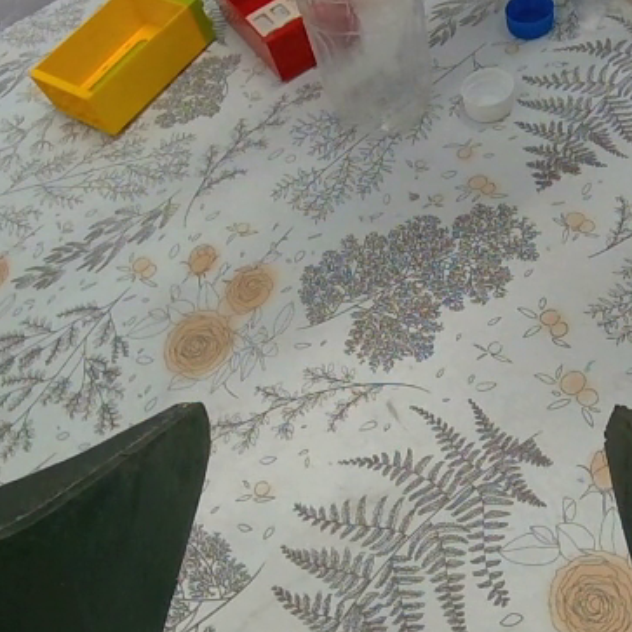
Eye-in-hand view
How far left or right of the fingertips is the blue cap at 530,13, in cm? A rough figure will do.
7cm right
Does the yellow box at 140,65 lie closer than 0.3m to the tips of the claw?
no
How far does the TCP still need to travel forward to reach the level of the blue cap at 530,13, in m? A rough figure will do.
~0.35m
